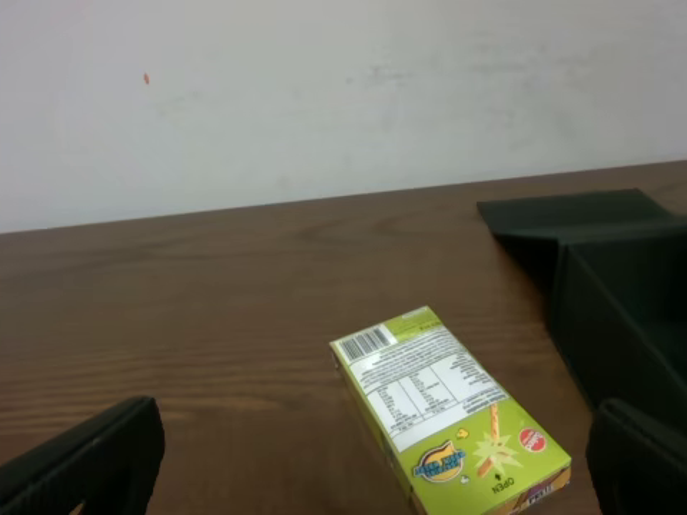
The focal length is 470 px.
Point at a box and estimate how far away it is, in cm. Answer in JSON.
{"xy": [477, 462], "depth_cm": 24.0}
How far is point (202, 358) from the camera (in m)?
0.368
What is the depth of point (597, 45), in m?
0.542
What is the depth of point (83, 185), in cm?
59.0
